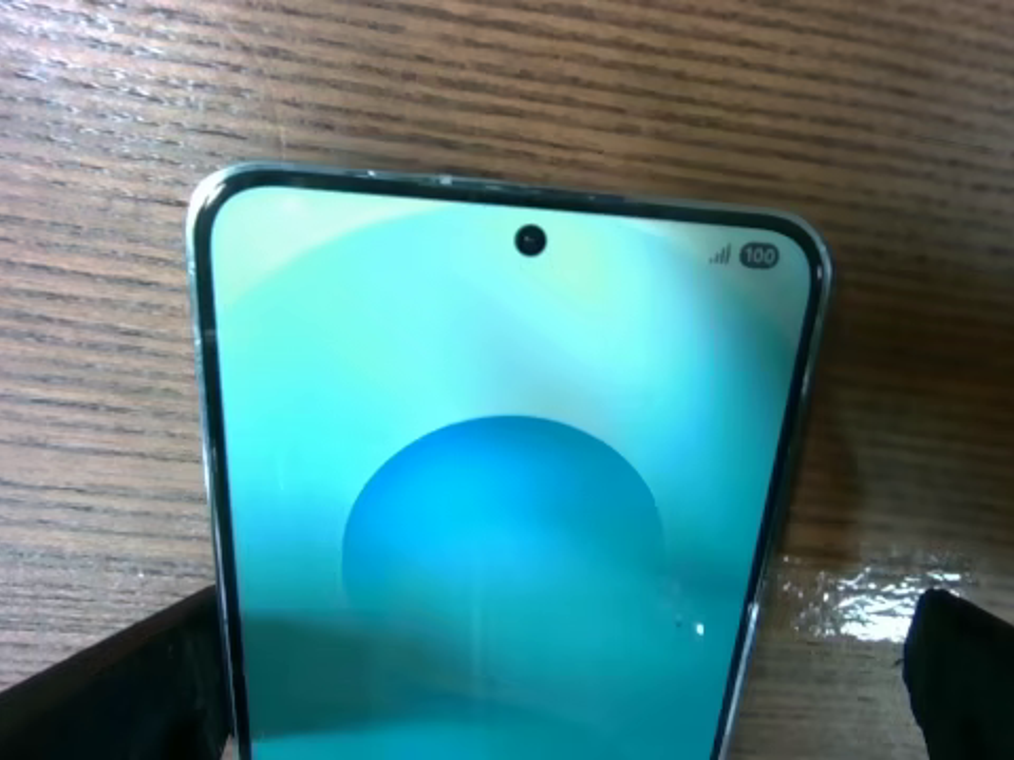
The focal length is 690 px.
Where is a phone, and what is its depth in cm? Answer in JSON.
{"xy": [505, 357], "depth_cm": 8.2}
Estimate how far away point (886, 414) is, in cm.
9.7
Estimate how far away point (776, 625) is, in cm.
10.7
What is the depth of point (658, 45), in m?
0.078
